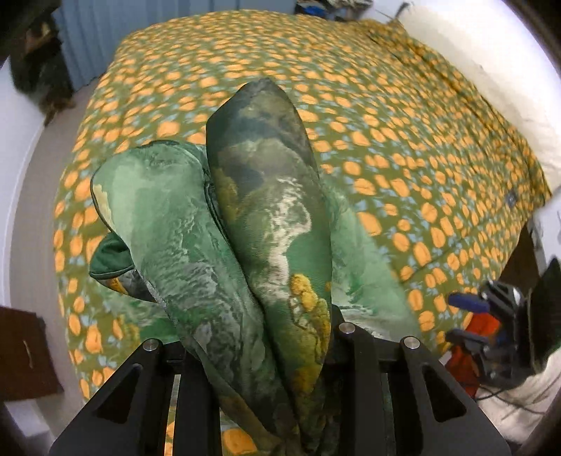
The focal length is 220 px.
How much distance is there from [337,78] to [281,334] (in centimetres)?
73.6

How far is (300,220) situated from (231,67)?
63.7cm

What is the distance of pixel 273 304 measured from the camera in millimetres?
68

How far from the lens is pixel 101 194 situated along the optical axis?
0.077m

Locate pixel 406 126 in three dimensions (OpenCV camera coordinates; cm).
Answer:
(37.7, -31.2, 50.8)

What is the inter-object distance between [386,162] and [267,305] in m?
0.459

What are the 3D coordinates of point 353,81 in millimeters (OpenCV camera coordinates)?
(245, -501, 562)

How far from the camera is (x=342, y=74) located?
56.7cm

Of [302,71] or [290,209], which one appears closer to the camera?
[290,209]

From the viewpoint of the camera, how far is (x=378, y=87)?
23.01 inches

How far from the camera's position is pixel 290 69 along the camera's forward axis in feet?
1.697

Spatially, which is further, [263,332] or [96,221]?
[96,221]

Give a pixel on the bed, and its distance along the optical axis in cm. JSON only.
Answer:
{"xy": [403, 147], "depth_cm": 46.0}

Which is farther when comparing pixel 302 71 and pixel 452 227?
pixel 302 71

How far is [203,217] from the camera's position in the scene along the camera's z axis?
0.079 meters

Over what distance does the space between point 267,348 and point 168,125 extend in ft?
1.480

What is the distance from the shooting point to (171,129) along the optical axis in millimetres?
360

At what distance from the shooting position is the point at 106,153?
30.9 centimetres
